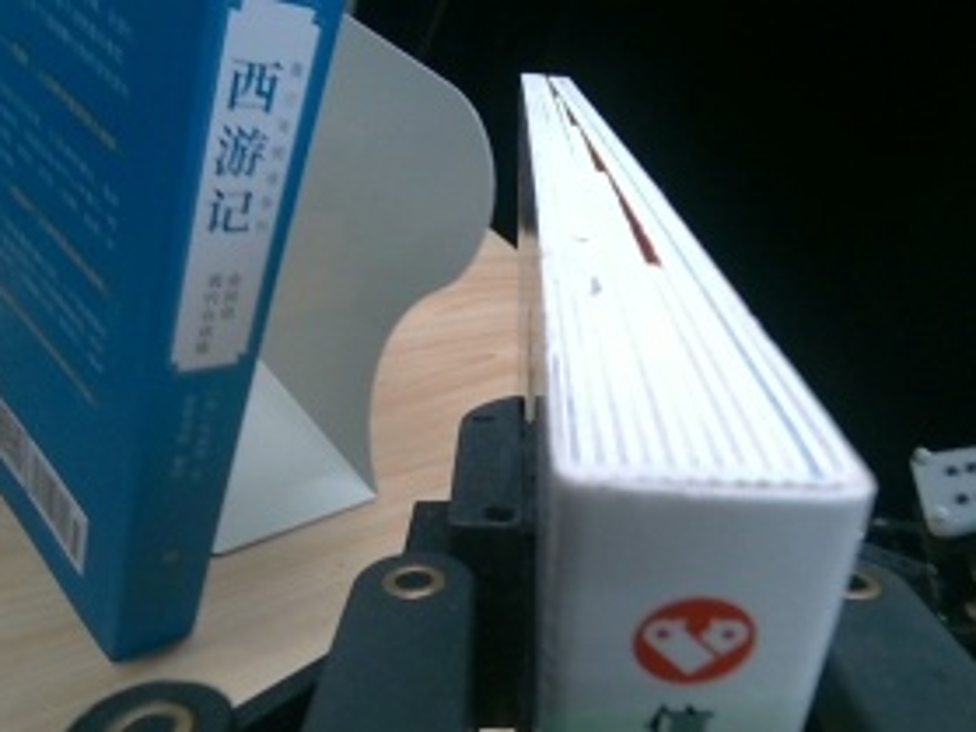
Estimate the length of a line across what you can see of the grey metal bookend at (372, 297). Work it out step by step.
Physical span ≈ 18.4 cm
Endpoints: (317, 515), (430, 70)
Span in the image = √((430 - 317)² + (515 - 70)²) = 459 px
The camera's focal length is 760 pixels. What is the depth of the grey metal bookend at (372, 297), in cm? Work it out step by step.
Distance = focal length · physical span / span in the image = 760 · 18.4 / 459 = 30.5 cm
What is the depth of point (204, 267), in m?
0.166
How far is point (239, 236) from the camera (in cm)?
16.6
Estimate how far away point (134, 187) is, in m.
0.160
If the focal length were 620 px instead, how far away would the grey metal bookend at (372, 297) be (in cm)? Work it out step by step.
Distance = focal length · physical span / span in the image = 620 · 18.4 / 459 = 24.9 cm
